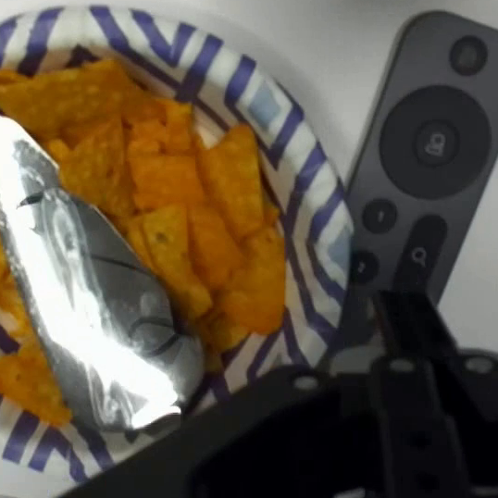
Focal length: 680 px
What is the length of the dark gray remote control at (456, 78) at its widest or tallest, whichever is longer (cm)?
11.8 centimetres
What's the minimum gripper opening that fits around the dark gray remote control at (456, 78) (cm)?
4.6 centimetres
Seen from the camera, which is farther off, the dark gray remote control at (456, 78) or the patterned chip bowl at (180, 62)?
the dark gray remote control
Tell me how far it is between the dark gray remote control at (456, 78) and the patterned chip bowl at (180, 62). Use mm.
94 millimetres
